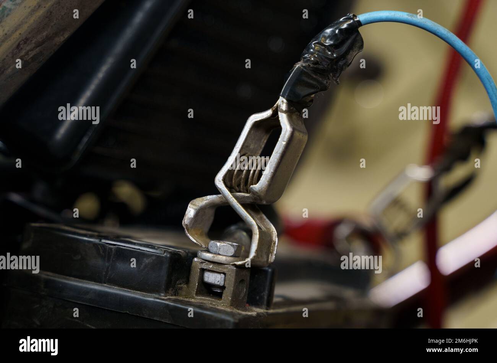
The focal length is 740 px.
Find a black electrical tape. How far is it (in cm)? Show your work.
Pixel: (323, 61)
Opposite edges: (289, 100), (358, 19)
Apparent size = √((358 − 289)² + (100 − 19)²) = 106 px
Real size ≈ 3.3 cm
Distance = focal length × real size ÷ apparent size = 740 × 3.3 ÷ 106 = 23.0 cm
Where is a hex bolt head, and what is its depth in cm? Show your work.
Pixel: (225, 248)
Opposite edges: (208, 245), (241, 251)
Apparent size = √((241 − 208)² + (251 − 245)²) = 34 px
Real size ≈ 1.0 cm
Distance = focal length × real size ÷ apparent size = 740 × 1.0 ÷ 34 = 21.8 cm
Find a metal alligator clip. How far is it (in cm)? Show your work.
Pixel: (251, 185)
Opposite edges: (215, 261), (290, 104)
Apparent size = √((290 − 215)² + (261 − 104)²) = 174 px
Real size ≈ 5.6 cm
Distance = focal length × real size ÷ apparent size = 740 × 5.6 ÷ 174 = 23.8 cm
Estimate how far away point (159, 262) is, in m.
0.232
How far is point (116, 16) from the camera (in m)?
0.272
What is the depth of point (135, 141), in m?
0.308
